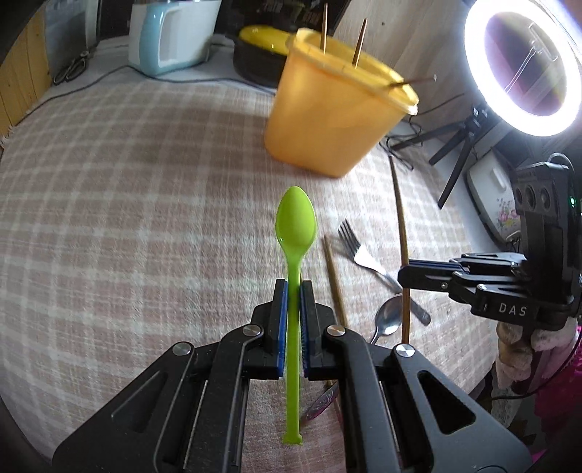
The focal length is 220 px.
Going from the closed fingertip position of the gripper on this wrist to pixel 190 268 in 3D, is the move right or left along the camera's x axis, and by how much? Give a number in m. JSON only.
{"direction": "left", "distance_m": 0.090}

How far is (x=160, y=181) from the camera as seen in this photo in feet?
0.674

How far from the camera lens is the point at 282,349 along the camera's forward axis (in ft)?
0.234

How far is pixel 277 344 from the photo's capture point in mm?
72

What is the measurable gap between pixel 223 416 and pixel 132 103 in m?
0.379

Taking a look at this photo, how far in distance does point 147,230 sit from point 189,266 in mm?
56

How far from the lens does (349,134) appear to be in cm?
22.5

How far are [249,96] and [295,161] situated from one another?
16.4 centimetres

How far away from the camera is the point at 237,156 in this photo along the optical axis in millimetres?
256

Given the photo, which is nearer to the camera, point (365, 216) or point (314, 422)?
point (314, 422)

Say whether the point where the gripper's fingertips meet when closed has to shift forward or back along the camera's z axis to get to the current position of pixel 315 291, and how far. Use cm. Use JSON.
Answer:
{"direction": "forward", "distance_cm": 8.9}

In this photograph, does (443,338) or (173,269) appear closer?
(173,269)

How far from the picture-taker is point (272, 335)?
2.96 inches

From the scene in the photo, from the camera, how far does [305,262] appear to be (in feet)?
0.749

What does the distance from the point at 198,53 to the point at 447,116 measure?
28.83 inches

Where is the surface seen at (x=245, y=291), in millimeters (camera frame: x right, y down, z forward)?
(-42, 54, 194)

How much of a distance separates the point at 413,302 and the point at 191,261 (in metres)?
0.273

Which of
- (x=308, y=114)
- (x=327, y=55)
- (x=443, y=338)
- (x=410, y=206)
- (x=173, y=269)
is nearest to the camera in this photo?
(x=327, y=55)

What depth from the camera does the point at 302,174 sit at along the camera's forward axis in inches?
11.03

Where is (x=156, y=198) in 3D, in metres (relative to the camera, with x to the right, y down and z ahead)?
(-0.138, -0.034, 0.197)

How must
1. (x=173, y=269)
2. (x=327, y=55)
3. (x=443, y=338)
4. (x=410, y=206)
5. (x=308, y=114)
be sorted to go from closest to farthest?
(x=327, y=55) < (x=173, y=269) < (x=308, y=114) < (x=443, y=338) < (x=410, y=206)

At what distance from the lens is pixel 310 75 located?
0.163 meters

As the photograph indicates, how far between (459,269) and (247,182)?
23.3 centimetres

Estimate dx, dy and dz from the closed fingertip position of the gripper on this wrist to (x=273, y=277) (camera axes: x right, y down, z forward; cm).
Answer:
(-1.7, 0.9, 7.9)

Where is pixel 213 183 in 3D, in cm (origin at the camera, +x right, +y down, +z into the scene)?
(-8.5, -5.2, 22.8)

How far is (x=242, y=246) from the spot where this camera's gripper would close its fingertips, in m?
0.096
